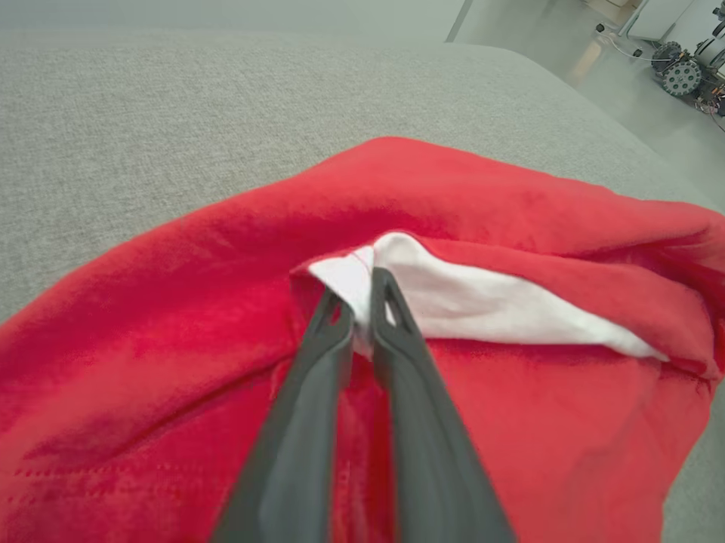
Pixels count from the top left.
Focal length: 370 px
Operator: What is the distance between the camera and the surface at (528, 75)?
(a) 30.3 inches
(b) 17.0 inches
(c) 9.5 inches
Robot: b
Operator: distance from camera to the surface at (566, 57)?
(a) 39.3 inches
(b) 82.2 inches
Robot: b
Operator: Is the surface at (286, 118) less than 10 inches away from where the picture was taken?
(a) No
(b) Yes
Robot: b
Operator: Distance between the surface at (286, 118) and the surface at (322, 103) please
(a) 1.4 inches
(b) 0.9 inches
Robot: a
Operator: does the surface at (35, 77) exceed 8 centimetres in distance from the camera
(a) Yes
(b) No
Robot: a
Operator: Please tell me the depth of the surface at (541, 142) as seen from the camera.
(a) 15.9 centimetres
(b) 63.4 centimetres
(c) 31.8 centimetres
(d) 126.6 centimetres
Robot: c
